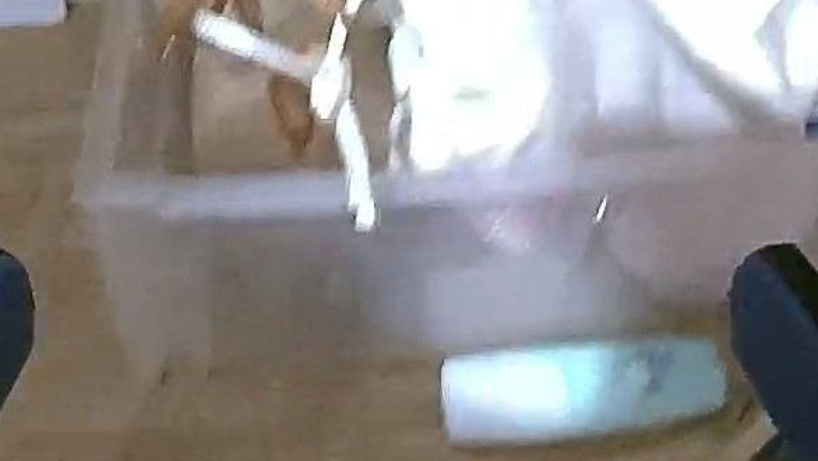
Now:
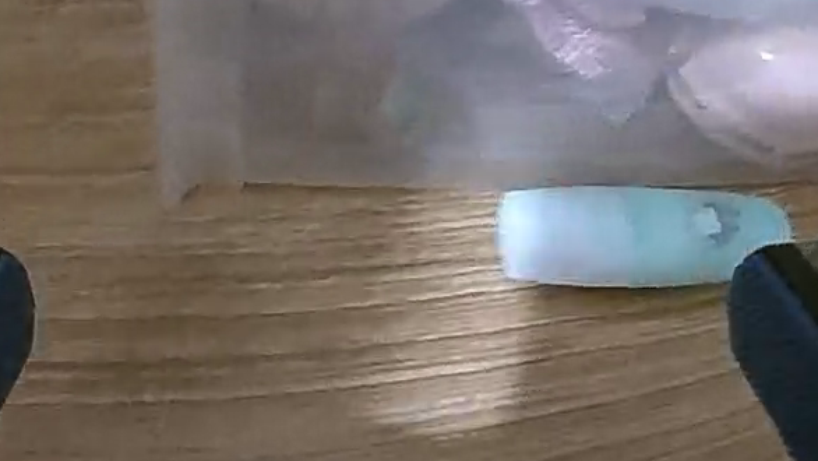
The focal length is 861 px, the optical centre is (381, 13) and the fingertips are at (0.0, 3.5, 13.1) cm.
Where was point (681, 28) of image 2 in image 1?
[604, 200]
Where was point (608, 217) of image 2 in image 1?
[542, 380]
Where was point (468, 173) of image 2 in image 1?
[415, 343]
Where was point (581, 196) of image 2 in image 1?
[516, 360]
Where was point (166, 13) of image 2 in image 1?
[110, 256]
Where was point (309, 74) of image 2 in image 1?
[249, 290]
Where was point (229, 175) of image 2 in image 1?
[196, 363]
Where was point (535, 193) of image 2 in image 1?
[474, 361]
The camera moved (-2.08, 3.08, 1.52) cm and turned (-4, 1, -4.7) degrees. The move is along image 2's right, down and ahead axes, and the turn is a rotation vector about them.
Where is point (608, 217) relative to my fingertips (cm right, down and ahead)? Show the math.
In image 1: (542, 380)
Lens distortion: large, but it has little effect on this depth
Corrected for the turn = (542, 380) rotated by (4, -1, 4.7) degrees = (495, 321)
Parallax in x = 495 - 608 = -113 px
Pixels from centre = 495 - 381 = 114 px
Depth = (focal length * move right - pixels from centre * move ahead) / parallax = (861 * (-2.08) - 114 * 1.52) / (-113) = (-1790.88 - 173.28) / (-113) = -1964.16 / (-113) = 17.4 cm
Right of the camera: about 4.8 cm
Down from the camera: about 4.3 cm
From the fingertips = (right, down, depth) - fingertips = (4.8, 4.3, 17.4) - (0.0, 3.5, 13.1) = (4.8, 0.8, 4.3) cm
If I closed now, would that point be between the fingertips? no
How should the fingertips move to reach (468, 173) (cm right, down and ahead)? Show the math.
In image 1: (415, 343)
Lens distortion: too large to triangulate
Depth by eye: about 18.9 cm
Right of the camera = (x - centre x) * depth / focal length = (468 - 381) * 18.9 / 861 = 1.9 cm
Down from the camera = (y - centre y) * depth / focal length = (173 - 13) * 18.9 / 861 = 3.5 cm
From the fingertips = (right, down, depth) - fingertips = (1.9, 3.5, 18.9) - (0.0, 3.5, 13.1) = (1.9, 0.0, 5.8) cm
If I closed now, would that point be between the fingertips? no
